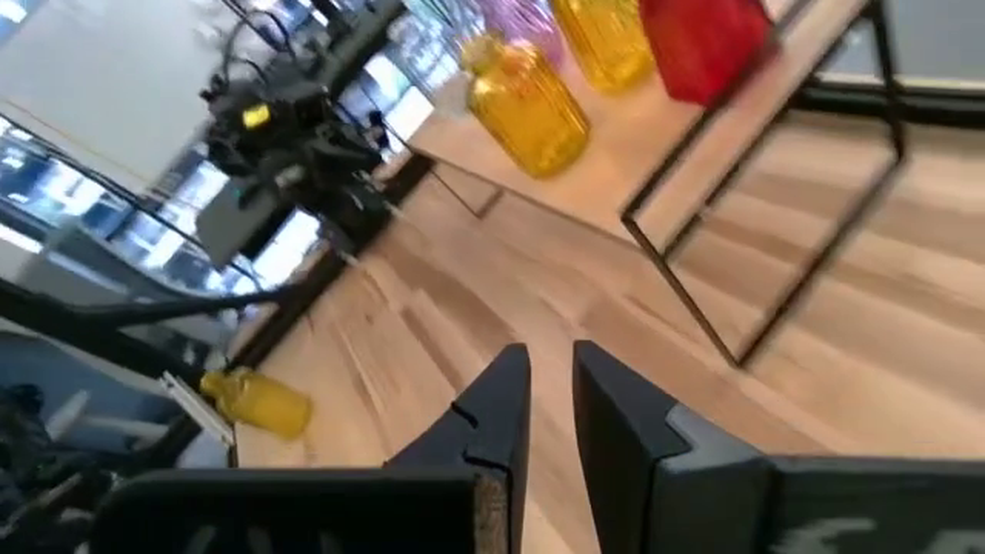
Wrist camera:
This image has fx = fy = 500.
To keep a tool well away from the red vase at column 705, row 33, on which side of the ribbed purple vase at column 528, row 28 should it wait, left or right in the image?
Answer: left
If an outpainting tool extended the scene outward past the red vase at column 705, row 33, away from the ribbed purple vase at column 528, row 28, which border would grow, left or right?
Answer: right
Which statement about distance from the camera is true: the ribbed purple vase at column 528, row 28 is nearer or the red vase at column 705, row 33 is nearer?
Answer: the red vase is nearer
